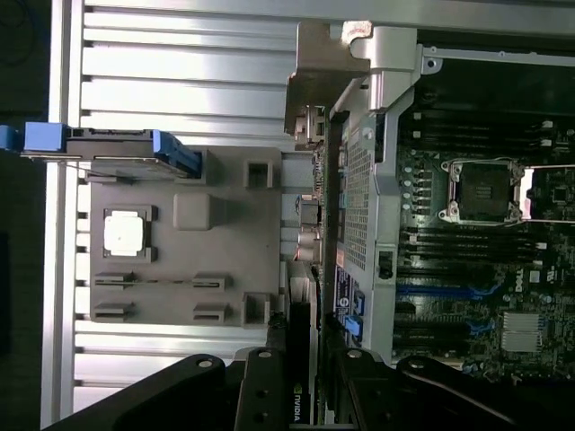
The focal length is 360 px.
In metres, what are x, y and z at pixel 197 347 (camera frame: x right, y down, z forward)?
(-0.106, 0.152, 0.417)

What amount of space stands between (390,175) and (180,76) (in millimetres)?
282

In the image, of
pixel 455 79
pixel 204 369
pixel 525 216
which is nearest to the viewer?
pixel 204 369

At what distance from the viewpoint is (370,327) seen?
252 millimetres

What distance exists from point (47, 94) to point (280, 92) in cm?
119.8

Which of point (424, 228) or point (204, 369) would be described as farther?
point (424, 228)

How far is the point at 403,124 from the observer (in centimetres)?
39.4

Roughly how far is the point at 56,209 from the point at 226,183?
20.1 cm

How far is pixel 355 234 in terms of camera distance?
0.316m

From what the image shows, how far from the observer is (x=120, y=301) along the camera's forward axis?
40.7 cm

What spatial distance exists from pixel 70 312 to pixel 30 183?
1070mm

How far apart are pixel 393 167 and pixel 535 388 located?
34.2 centimetres

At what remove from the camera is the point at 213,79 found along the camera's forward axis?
410 mm

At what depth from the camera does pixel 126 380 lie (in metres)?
0.415

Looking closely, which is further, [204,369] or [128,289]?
[128,289]

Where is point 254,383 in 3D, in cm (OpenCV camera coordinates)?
(-0.8, 4.1, 8.9)

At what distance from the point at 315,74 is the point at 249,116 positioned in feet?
1.016

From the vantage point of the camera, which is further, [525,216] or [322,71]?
[525,216]

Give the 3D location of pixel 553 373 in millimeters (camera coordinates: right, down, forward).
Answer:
(312, 179, 409)

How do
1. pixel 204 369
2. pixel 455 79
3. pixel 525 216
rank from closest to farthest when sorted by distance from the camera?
1. pixel 204 369
2. pixel 455 79
3. pixel 525 216

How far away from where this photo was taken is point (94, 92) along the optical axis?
40.7 cm

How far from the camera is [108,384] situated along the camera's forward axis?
0.415 metres

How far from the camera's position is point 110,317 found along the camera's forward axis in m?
0.385
